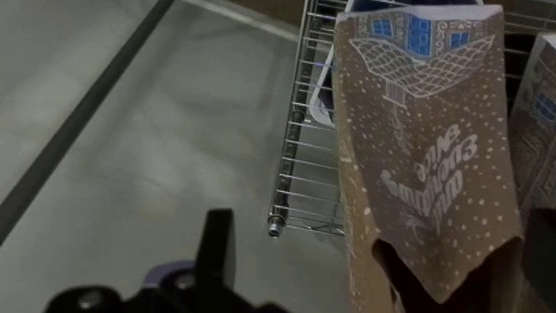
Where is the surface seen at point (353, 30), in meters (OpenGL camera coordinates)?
(0.077, 0.128, -0.551)

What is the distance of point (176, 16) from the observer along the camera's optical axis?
152.6 cm

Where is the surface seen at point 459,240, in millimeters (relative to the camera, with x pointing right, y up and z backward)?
(125, -57, -365)

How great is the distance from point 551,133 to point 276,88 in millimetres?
894

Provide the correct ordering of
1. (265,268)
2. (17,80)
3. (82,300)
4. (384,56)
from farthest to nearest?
1. (17,80)
2. (265,268)
3. (384,56)
4. (82,300)

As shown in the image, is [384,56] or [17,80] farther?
[17,80]

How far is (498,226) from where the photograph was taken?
0.33 m

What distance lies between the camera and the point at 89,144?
1014mm

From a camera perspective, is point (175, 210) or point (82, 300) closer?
point (82, 300)

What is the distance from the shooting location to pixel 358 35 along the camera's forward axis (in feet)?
1.79

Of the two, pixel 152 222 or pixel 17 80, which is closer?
pixel 152 222

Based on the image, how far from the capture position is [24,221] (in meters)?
0.83

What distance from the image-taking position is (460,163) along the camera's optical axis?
40.8 centimetres

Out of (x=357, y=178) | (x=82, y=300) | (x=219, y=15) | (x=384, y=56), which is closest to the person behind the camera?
(x=82, y=300)

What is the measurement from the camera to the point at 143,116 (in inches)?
44.44

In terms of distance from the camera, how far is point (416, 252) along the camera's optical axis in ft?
1.22

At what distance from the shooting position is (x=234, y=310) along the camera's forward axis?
0.10 meters

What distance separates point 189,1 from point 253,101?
0.49m

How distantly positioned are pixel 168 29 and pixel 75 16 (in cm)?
23.2

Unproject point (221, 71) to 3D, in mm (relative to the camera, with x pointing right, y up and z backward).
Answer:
(-143, 214, -1373)

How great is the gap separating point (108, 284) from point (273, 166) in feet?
1.50

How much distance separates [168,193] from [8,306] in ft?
1.10

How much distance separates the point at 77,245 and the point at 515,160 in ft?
2.09
